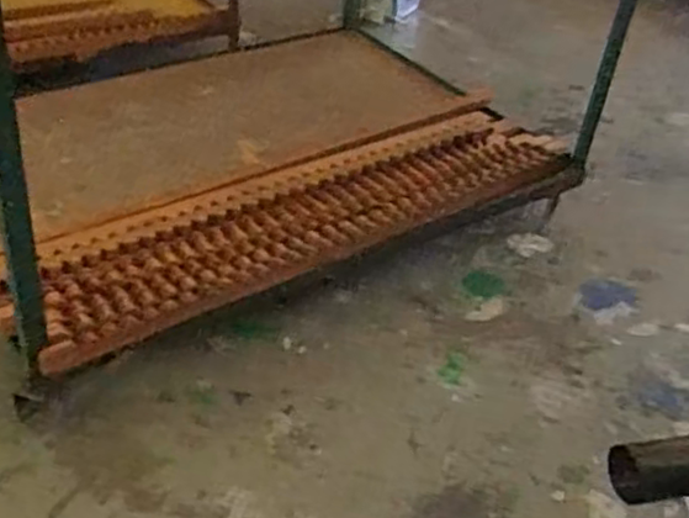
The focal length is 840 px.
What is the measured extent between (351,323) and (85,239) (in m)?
0.390

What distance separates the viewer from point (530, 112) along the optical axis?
1738 millimetres

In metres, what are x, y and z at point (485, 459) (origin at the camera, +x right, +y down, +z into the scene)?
(0.173, 0.247, 1.059)

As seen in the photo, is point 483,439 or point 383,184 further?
point 383,184

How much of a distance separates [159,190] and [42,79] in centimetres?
52.9

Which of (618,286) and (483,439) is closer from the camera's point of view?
(483,439)

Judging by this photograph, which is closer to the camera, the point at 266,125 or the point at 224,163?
the point at 224,163

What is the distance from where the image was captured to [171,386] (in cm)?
110.8

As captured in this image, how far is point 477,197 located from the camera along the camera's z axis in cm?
126.2

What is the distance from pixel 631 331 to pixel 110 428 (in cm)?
74.7

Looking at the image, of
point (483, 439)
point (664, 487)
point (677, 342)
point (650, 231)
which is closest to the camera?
point (664, 487)

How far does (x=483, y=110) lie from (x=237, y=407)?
2.250 feet

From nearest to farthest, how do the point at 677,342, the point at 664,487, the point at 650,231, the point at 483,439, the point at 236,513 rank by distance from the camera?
1. the point at 664,487
2. the point at 236,513
3. the point at 483,439
4. the point at 677,342
5. the point at 650,231

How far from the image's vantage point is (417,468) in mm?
1038

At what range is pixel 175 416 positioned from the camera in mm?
1071

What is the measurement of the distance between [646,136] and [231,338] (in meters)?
0.971

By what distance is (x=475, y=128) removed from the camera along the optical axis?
4.641 feet

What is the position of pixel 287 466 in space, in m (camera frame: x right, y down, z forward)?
(-0.069, 0.249, 1.021)

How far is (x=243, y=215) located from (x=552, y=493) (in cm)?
53.8

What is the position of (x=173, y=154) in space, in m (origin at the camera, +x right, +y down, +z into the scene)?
(-0.285, -0.173, 1.369)

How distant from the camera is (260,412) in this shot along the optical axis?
1086mm

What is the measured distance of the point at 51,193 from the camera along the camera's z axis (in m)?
1.241

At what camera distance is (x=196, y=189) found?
4.105 feet
